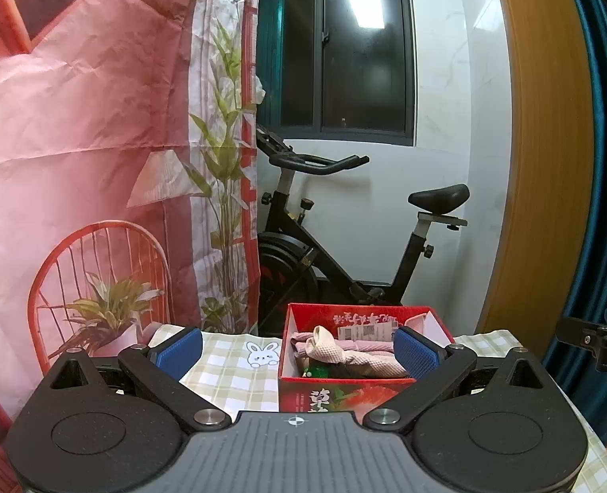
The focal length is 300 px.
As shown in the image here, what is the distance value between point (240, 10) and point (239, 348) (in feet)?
3.59

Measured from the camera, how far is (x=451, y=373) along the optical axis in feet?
0.25

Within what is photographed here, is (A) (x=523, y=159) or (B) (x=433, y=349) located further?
(A) (x=523, y=159)

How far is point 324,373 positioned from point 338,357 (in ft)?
0.12

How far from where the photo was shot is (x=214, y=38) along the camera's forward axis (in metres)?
0.71

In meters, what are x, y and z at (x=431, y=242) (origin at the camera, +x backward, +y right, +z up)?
(-1.378, 0.632, 0.023)

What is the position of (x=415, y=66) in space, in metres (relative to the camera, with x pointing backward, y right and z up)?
(-1.177, 0.545, 0.881)

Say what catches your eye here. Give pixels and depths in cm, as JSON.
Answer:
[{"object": "red cardboard box", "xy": [344, 393], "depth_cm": 38.4}, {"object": "black exercise bike", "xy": [325, 262], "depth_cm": 126.5}, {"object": "checked tablecloth", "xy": [231, 371], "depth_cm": 56.3}, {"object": "pink printed backdrop", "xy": [84, 149], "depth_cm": 41.7}]

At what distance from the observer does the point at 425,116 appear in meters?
1.23

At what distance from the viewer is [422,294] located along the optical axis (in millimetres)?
1456

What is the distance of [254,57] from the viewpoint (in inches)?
37.33

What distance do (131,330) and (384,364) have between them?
0.55 m

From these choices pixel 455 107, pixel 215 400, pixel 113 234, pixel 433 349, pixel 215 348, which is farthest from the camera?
pixel 455 107

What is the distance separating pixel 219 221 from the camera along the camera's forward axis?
0.93m

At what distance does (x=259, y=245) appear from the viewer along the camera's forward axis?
4.261ft

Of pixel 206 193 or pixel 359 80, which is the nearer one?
pixel 206 193

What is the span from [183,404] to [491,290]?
0.97 meters

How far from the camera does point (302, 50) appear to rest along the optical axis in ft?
4.74
